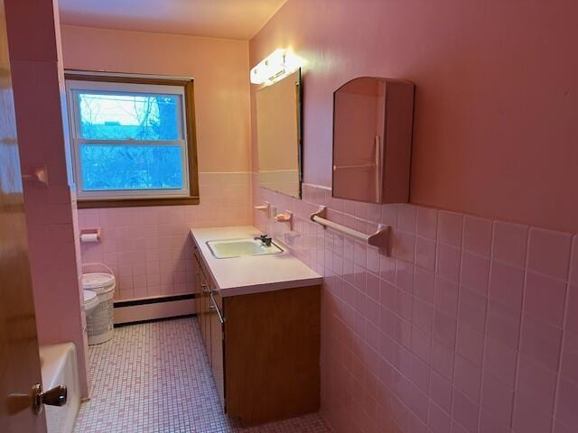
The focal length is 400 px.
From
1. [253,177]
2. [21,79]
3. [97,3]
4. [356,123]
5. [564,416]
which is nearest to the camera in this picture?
[564,416]

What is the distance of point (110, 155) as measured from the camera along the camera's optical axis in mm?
3301

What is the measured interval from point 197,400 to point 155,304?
4.30 ft

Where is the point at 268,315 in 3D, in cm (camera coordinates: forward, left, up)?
(208, 11, -52)

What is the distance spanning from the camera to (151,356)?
9.48ft

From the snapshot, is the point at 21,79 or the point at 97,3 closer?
the point at 21,79

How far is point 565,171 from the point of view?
874mm

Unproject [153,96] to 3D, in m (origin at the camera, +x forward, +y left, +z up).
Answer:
(3.35, 1.14, 1.01)

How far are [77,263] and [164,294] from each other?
50.2 inches

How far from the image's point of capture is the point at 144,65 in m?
3.19

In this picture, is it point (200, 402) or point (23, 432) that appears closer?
point (23, 432)

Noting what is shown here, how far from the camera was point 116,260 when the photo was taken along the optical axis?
11.1 feet

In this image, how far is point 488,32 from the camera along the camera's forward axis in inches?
41.3

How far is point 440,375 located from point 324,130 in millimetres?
1275

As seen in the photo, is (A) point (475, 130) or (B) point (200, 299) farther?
(B) point (200, 299)

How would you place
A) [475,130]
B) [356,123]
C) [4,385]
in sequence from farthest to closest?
[356,123], [475,130], [4,385]

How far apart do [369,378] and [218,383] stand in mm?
1017

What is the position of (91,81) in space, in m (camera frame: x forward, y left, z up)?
(3.13, 1.56, 1.07)

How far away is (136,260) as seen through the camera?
343 cm

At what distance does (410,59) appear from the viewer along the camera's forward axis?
1.36 m

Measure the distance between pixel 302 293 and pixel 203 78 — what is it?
7.09ft

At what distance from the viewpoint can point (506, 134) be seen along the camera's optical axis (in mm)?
1011

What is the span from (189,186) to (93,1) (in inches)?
60.1
